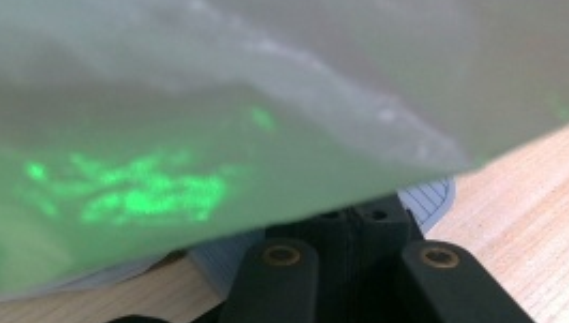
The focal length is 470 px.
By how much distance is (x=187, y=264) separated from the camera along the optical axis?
10.9 cm

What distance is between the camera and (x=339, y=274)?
0.08 metres

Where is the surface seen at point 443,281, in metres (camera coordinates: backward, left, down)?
(-0.066, -0.023, 0.017)

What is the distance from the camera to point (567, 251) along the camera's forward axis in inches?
5.20

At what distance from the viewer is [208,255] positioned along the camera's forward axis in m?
0.10

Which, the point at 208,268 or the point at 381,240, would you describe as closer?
the point at 381,240

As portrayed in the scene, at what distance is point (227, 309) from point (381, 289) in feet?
0.10

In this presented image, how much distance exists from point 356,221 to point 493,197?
76 millimetres

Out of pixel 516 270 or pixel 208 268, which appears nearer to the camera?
pixel 208 268

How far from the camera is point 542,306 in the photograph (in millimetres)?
121

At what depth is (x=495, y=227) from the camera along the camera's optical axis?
0.13 metres

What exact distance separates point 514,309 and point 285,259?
0.03m

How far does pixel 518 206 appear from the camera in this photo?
0.454 feet

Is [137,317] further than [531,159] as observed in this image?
No

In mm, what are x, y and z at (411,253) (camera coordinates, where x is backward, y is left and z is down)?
(-74, -20, 15)

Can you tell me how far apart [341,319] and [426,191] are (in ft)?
0.20

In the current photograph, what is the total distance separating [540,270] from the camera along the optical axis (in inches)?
5.02

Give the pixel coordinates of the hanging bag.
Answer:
[163, 99]
